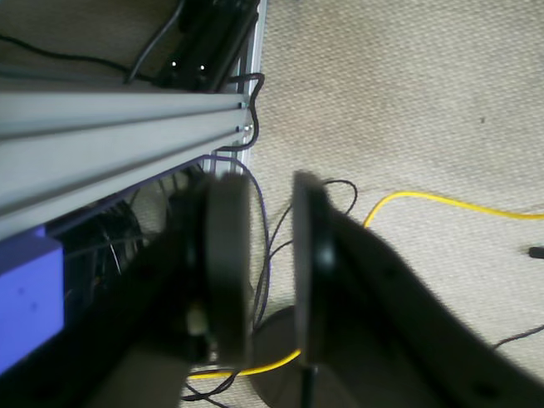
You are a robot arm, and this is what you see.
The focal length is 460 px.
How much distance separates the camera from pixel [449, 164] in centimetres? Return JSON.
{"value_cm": 65.6}

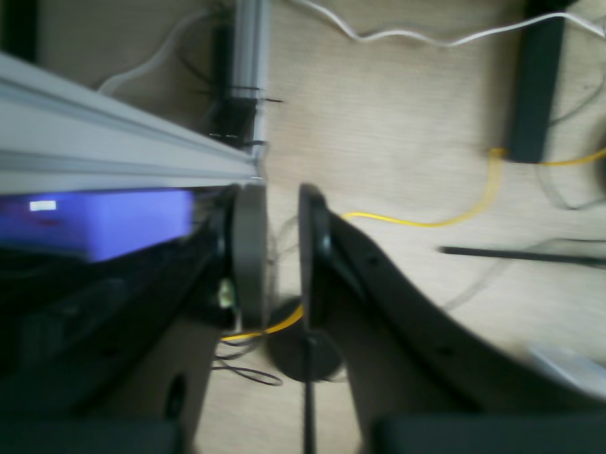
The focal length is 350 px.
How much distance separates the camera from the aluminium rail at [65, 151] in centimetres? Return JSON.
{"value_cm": 17.3}

